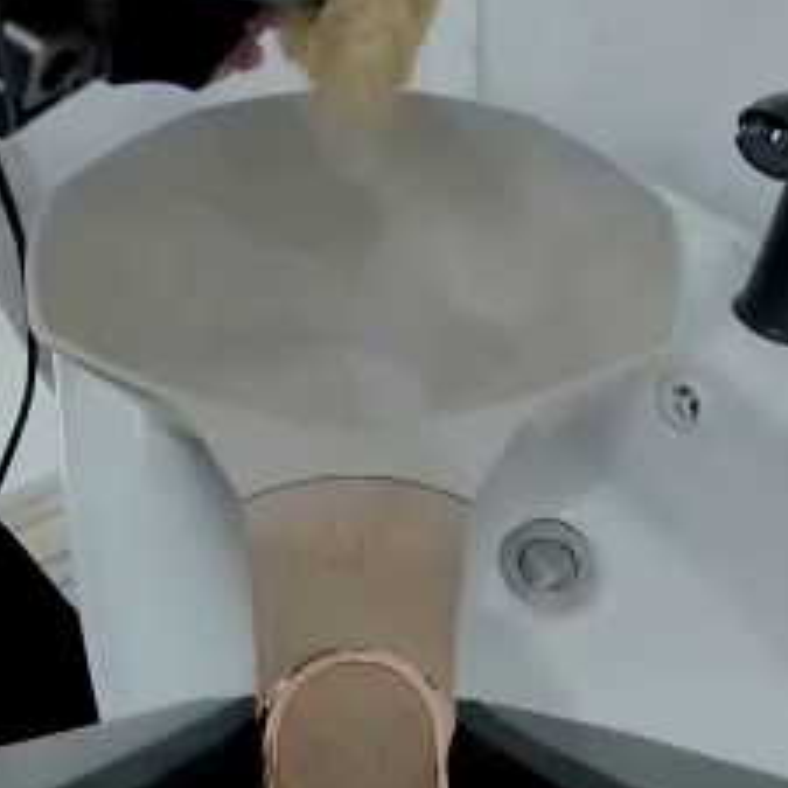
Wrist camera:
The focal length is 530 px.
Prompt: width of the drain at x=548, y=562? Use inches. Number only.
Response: 2.1

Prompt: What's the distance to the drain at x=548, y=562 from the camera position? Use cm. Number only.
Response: 28.6

